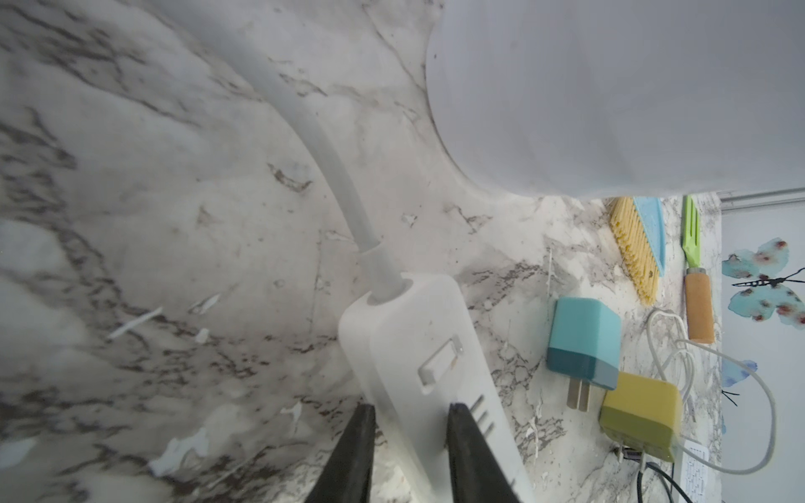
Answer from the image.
- Which side of the teal adapter located at column 584, row 339 is the midpoint between the power strip and the teal adapter located at column 584, row 339, right or left? Return JSON.
- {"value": "left"}
- Would a rightward swipe starting at the olive adapter located at column 640, row 418, as seen by the camera, head toward the power strip? Return JSON.
- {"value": "no"}
- If you pull the teal adapter located at column 584, row 339 toward the centre of the photo, on which side of it are you, right or left? Return JSON.
- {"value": "left"}
- If the olive adapter located at column 640, row 418 were perfectly sharp in this shot, would any blur on the power strip come from it being in front of the focus or behind the focus? Return JSON.
- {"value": "in front of the focus"}
- Does the power strip miss out on being the less distant of it and the teal adapter located at column 584, row 339 from the lens? Return JSON.
- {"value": "no"}
